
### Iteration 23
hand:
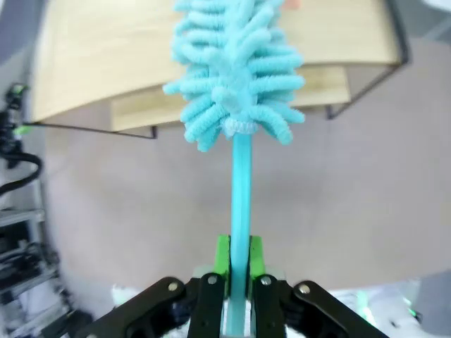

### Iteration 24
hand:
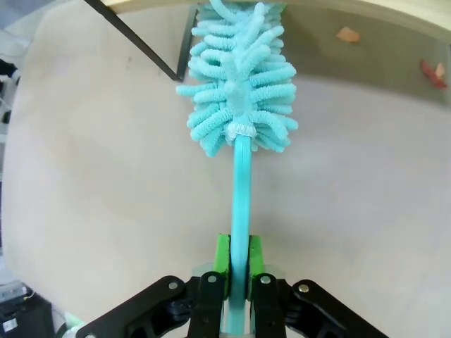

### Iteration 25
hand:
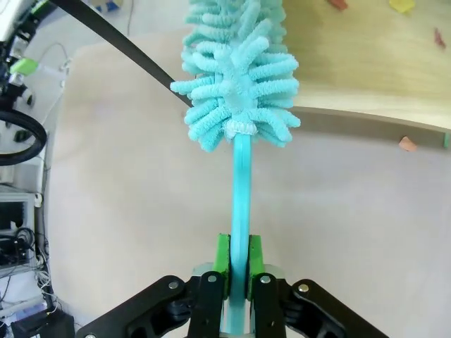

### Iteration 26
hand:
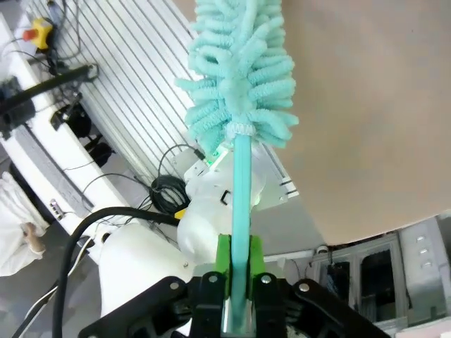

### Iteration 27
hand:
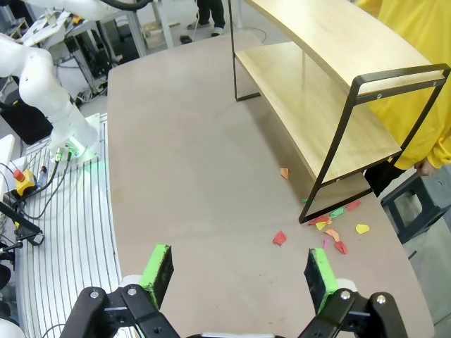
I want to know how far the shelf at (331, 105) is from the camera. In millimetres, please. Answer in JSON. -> {"estimate_mm": 464}
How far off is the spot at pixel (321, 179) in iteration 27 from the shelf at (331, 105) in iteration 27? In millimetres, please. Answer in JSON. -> {"estimate_mm": 189}
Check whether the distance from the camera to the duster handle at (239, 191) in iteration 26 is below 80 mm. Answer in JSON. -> {"estimate": false}
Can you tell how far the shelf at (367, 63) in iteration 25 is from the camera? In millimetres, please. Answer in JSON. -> {"estimate_mm": 190}
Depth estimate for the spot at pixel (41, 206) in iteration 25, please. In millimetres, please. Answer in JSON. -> {"estimate_mm": 1612}
